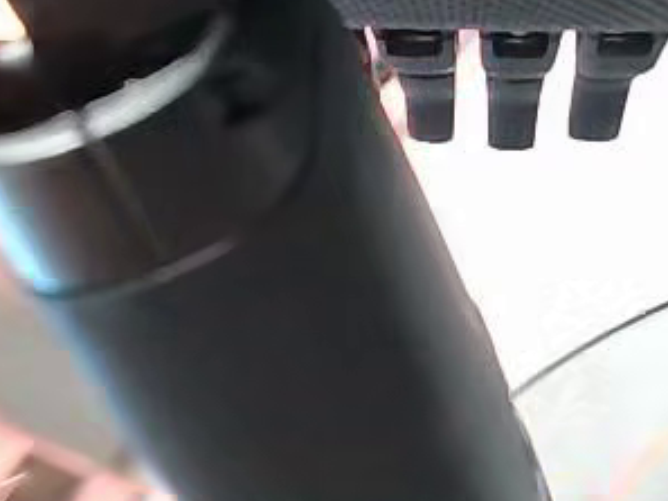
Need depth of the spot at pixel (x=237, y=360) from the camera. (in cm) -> About 7.1 cm
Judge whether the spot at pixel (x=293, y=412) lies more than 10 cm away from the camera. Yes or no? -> No
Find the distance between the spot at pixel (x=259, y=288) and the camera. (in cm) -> About 6.7 cm
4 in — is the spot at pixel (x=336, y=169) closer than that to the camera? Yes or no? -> Yes
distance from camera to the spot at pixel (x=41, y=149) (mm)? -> About 60 mm
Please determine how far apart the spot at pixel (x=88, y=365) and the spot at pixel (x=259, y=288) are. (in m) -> About 0.020 m
